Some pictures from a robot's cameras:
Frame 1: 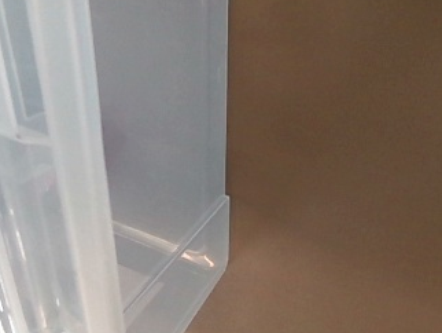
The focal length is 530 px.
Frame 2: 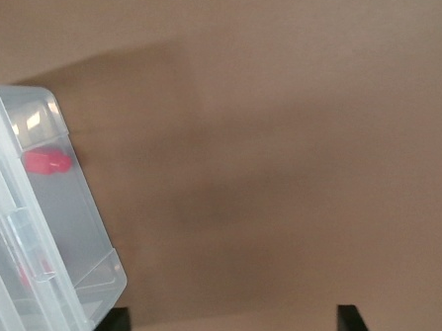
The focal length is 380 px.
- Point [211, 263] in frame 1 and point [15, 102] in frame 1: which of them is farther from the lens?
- Point [211, 263] in frame 1
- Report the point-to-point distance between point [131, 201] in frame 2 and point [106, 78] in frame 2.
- ~18.1 cm
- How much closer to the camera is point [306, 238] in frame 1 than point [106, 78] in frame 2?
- 22.3 cm
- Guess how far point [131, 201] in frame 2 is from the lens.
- ~59.4 cm
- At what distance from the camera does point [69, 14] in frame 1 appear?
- ~11.8 cm
